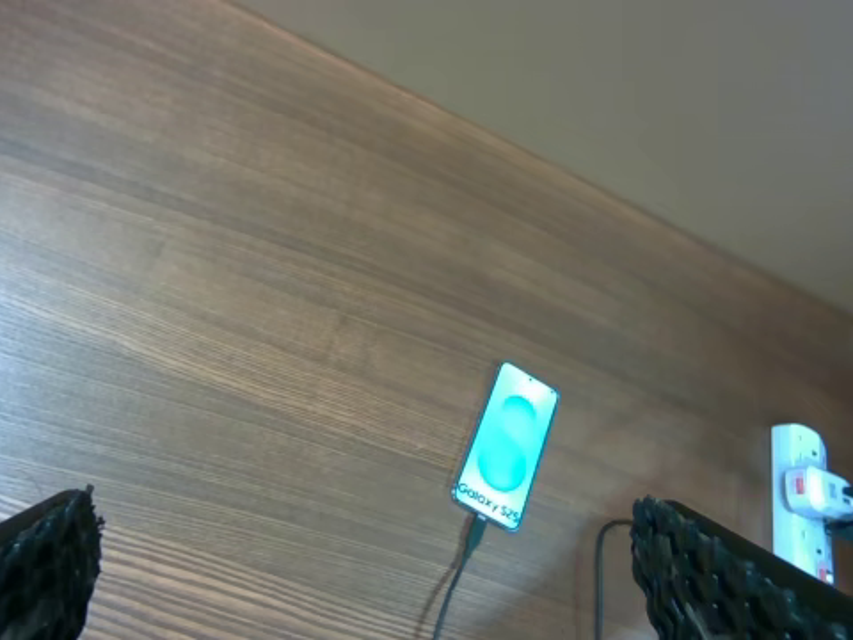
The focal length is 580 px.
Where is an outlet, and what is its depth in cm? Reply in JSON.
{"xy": [800, 541], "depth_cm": 60.1}
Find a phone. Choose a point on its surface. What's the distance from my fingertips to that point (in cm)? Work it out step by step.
Where the fingertips would meet: pixel (372, 525), depth ≈ 9.5 cm
Phone: pixel (505, 450), depth ≈ 53.8 cm
Forward = object depth - fingertip depth = 53.8 - 9.5 = 44.3 cm
Right of the fingertips ≈ 12.0 cm
Down from the fingertips ≈ 8.7 cm
Distance = √(forward² + right² + down²) = √(44.3² + 12.0² + 8.7²) = 46.7 cm
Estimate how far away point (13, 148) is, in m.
0.475
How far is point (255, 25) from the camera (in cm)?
60.1
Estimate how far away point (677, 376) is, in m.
0.648
